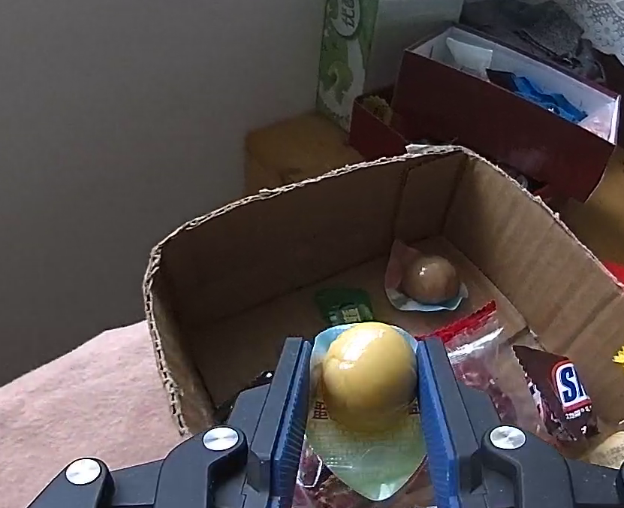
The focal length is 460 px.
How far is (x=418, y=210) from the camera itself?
0.23 meters

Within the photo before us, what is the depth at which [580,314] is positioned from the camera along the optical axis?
0.604ft

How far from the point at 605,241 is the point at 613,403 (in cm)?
54.5

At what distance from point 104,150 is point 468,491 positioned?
0.63 m

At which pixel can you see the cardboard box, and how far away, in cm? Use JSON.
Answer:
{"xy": [253, 244], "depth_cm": 19.5}

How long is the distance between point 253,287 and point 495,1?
2.730ft

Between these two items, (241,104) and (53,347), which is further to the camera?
(53,347)

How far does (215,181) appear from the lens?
2.488ft

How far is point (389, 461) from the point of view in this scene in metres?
0.11

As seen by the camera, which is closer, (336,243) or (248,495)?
(248,495)

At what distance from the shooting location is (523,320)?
0.705ft

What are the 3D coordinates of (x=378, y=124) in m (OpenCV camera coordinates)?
(0.093, -0.184, 0.634)

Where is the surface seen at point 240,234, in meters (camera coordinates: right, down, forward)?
(-0.029, -0.008, 0.189)

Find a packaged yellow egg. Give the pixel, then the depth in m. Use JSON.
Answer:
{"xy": [369, 383], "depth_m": 0.107}

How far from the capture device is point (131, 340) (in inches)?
8.28

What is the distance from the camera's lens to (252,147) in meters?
0.73

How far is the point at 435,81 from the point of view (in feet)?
1.83

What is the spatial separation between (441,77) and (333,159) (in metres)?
0.22

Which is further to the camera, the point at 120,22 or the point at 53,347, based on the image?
the point at 53,347
